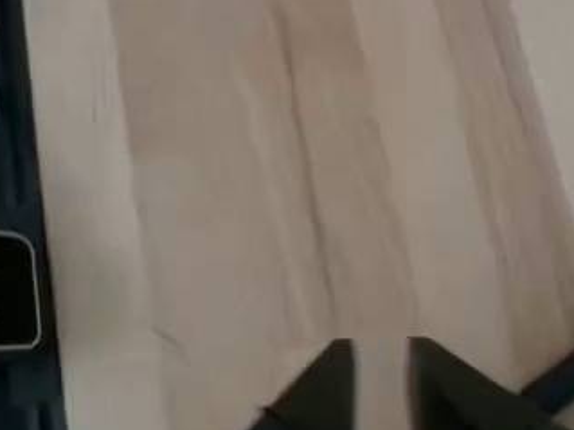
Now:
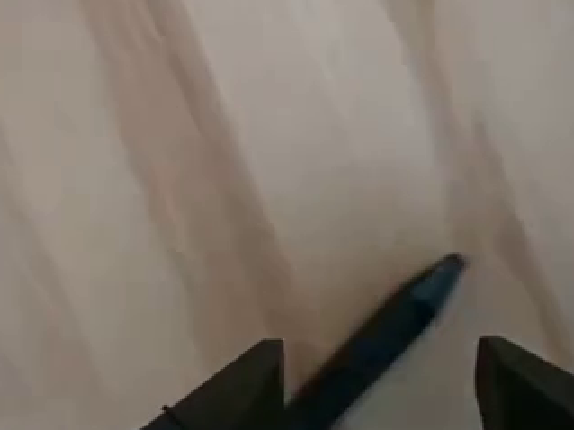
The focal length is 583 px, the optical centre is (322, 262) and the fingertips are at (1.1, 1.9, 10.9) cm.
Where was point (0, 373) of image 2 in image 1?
[351, 305]
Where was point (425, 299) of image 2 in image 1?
out of view
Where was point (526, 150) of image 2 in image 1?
out of view
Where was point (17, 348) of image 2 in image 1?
[367, 288]
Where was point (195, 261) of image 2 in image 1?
[510, 241]
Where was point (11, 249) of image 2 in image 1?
[375, 220]
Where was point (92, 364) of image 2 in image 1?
[419, 308]
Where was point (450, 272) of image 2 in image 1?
out of view
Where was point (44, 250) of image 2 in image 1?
[398, 223]
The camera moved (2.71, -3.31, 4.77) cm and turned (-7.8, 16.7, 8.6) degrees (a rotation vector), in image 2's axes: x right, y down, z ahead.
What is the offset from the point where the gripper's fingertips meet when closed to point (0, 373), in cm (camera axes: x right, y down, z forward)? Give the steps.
Same point in image 1: (351, 305)
Lens distortion: small
With the camera's turn undone = (351, 305) rotated by (7.8, -16.7, -8.6) degrees = (179, 233)
Disparity in x = 179 - 0 = 179 px
Pixels from centre = 179 - 322 = -143 px
Depth = (focal length · move right - pixels from centre · move ahead) / disparity = (583 · 2.71 - (-143) · 4.77) / 179 = (1579.93 - (-682.11)) / 179 = 2262.04 / 179 = 12.6 cm
Right of the camera = (x - centre x) · depth / focal length = (0 - 322) · 12.6 / 583 = -7.0 cm
Down from the camera = (y - centre y) · depth / focal length = (373 - 262) · 12.6 / 583 = 2.4 cm
Offset = (right, down, depth) - fingertips = (-7.0, 2.4, 12.6) - (1.1, 1.9, 10.9) = (-8.1, 0.5, 1.7) cm
Would the fingertips close on that exact spot? no
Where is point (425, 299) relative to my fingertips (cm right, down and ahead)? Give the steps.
Same point in image 1: out of view, so can't triangulate
Depth ≈ 11.6 cm
Right of the camera = (x - centre x) · depth / focal length = (425 - 322) · 11.6 / 583 = 2.0 cm
Down from the camera = (y - centre y) · depth / focal length = (299 - 262) · 11.6 / 583 = 0.7 cm
Offset = (right, down, depth) - fingertips = (2.0, 0.7, 11.6) - (1.1, 1.9, 10.9) = (0.9, -1.2, 0.7) cm
Would the fingertips close on that exact spot? maybe
